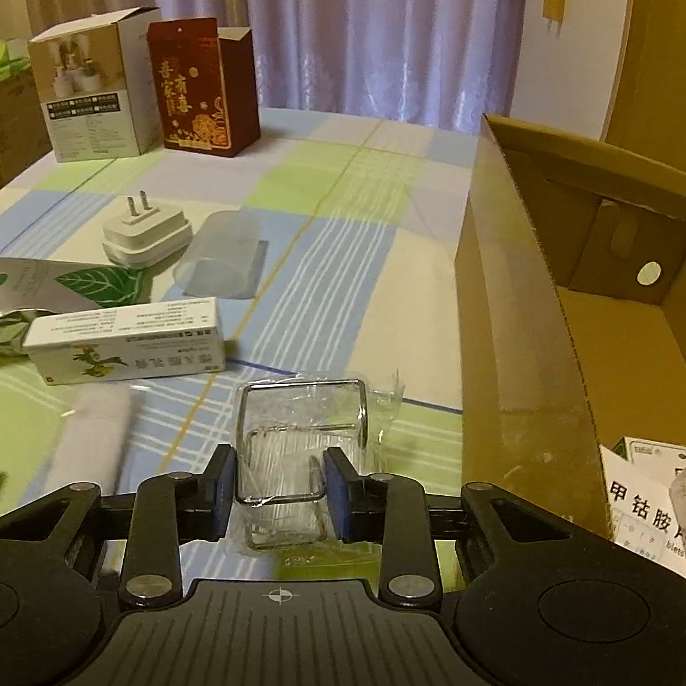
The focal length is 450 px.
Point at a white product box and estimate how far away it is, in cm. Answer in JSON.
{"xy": [172, 337], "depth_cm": 25.3}
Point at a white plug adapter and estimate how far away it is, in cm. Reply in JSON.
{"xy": [142, 237], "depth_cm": 32.5}
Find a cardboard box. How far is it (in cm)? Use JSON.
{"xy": [93, 64], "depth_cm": 40.8}
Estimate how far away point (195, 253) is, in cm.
33.2
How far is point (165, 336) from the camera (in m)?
0.25
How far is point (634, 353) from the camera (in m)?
0.26
